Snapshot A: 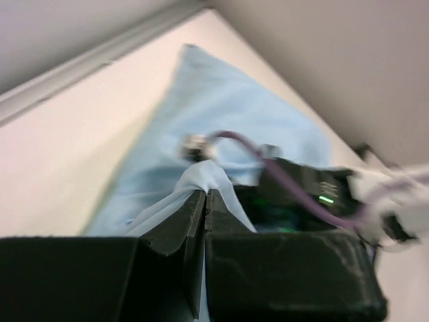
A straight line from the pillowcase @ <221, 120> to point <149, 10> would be 32.9 centimeters long.
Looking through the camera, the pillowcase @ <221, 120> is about 60.8 centimeters away.
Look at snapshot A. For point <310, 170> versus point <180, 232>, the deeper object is point <310, 170>.
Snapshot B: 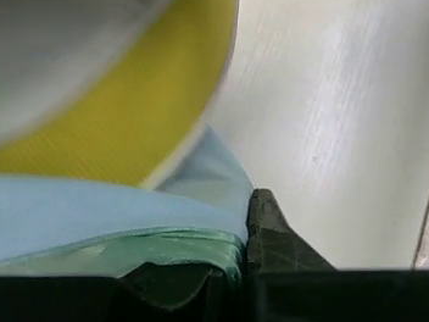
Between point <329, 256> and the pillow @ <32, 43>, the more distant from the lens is point <329, 256>.
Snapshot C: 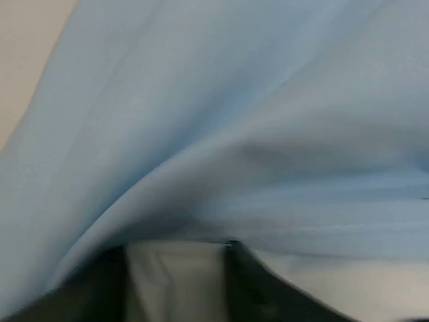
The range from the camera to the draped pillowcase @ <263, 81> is 18.9 centimeters.
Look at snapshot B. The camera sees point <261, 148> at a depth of 37.3 centimeters.
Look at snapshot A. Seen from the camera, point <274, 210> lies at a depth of 27.9 centimeters.
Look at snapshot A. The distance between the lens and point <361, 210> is 31.3 centimeters.
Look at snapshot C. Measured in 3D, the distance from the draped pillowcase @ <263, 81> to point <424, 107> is 6.3 centimeters.
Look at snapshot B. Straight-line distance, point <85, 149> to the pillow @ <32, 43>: 3.6 centimeters.
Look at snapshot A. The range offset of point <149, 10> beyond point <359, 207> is 32.4 centimeters.
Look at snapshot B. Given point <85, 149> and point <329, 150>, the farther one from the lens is point <329, 150>.
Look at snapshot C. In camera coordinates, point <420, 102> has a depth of 16.7 centimeters.
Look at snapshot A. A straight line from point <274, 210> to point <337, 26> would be 66.7 centimeters long.
